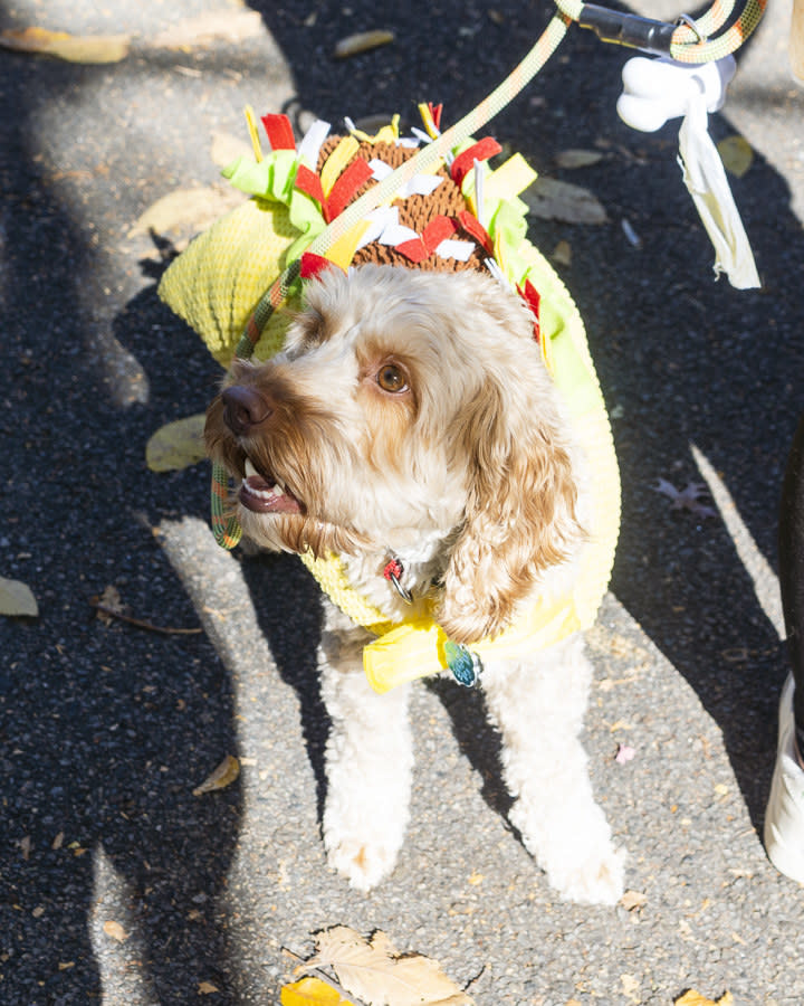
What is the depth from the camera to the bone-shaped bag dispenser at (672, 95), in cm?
223.0
